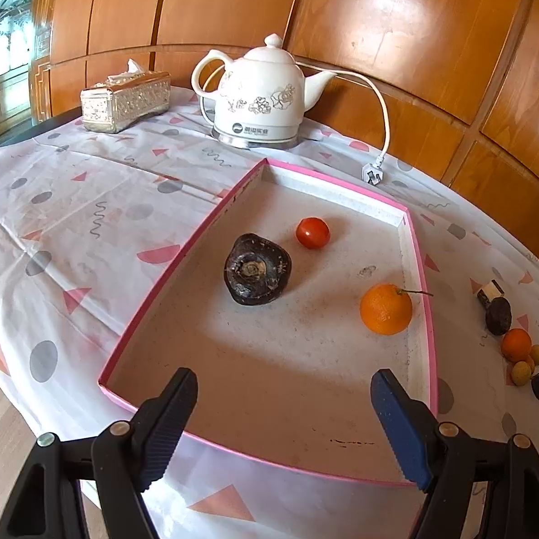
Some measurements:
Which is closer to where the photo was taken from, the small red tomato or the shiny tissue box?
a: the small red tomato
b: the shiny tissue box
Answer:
a
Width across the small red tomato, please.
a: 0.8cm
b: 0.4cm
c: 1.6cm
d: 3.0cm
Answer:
d
